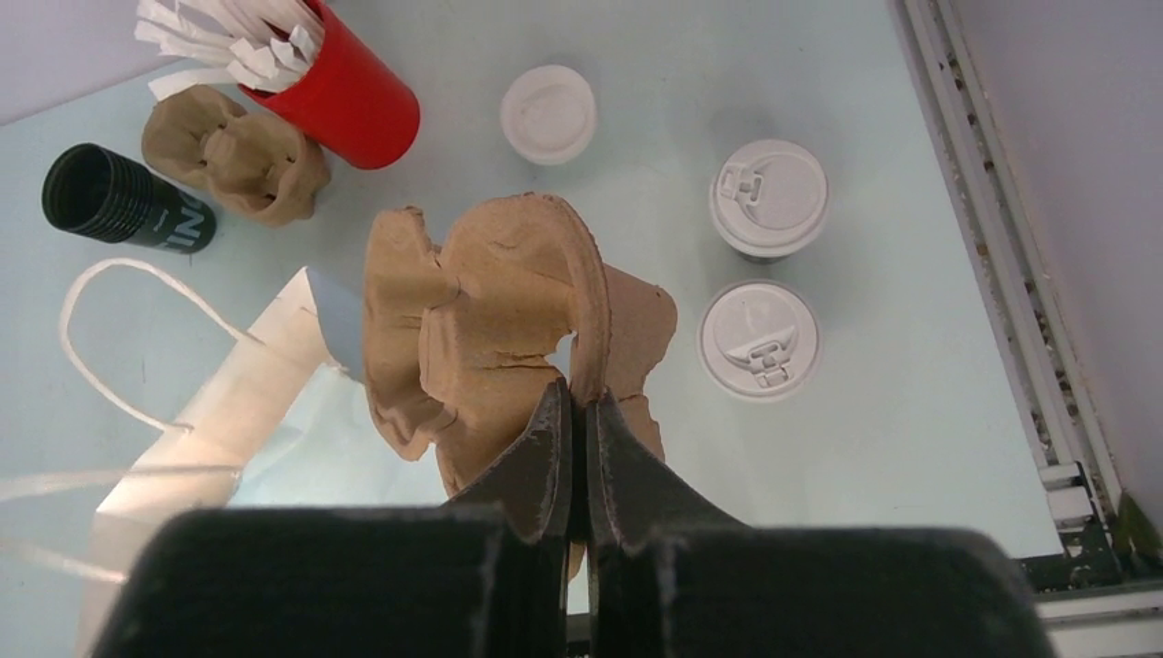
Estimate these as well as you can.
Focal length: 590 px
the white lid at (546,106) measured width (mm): 93
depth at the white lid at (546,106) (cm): 57
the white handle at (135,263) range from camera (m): 0.69
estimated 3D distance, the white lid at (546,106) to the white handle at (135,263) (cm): 53
